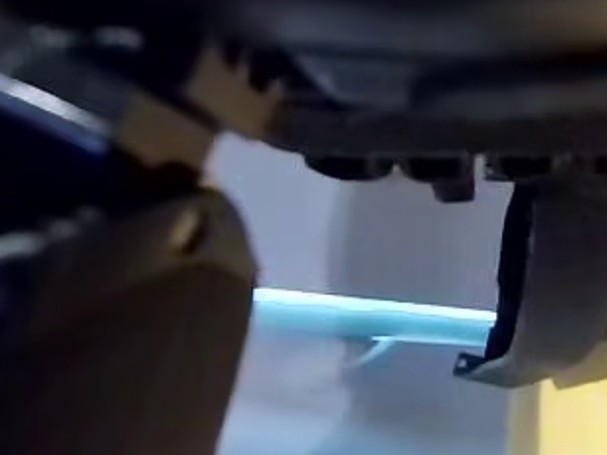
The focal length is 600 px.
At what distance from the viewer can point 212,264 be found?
64 millimetres

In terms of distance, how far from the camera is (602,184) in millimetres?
93

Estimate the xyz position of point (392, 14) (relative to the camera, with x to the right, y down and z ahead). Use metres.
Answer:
(0.007, -0.017, 0.050)

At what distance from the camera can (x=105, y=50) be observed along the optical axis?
0.192 ft

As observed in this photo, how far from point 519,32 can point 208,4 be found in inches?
1.01

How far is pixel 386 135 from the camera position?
63 mm

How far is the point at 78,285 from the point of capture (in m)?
0.050

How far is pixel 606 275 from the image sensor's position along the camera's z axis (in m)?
0.106

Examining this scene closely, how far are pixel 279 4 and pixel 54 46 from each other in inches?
0.85

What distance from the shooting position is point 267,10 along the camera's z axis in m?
0.052

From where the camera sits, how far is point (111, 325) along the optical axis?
55 mm

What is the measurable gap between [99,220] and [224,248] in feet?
0.051

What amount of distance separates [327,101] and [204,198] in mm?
15

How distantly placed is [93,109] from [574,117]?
44 millimetres

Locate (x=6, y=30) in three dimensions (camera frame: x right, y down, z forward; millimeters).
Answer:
(-26, -17, 60)

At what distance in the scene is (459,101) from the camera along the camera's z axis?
5.6 cm

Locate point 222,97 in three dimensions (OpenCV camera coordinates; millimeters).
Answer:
(-7, -12, 61)
